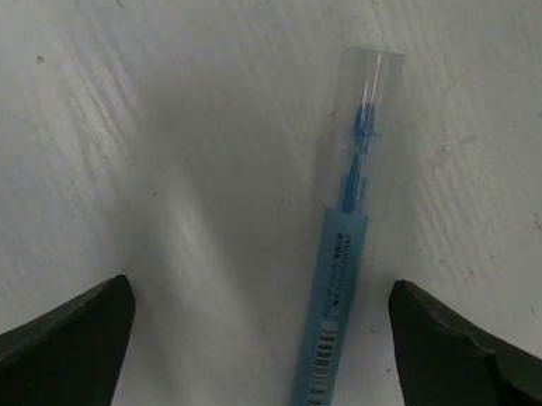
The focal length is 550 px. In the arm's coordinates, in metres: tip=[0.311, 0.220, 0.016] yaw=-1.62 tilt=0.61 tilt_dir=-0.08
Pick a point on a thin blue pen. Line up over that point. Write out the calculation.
Thin blue pen: pixel (336, 306)
Going straight down, the gripper lands at: (259, 288)
Offset right in the image ~ 0.020 m
Offset up in the image ~ -0.003 m
Image right, in the arm's axes = (cos(yaw), sin(yaw)) = (cos(-1.62), sin(-1.62)) = (-0.049, -0.999)
Image up, in the arm's axes = (-sin(yaw), cos(yaw)) = (0.999, -0.049)
Move = offset right * image right + offset up * image up = 0.020 * (-0.049, -0.999) + (-0.003) * (0.999, -0.049) = (-0.004, -0.020) m
New position = tip + move = (0.311, 0.220) + (-0.004, -0.020) = (0.307, 0.200) m
Distance to move = sqrt((-0.004)**2 + (-0.020)**2) = 0.02040 m
Lined up before the move (within 0.02 m)? 0.02040 >= 0.02, so no
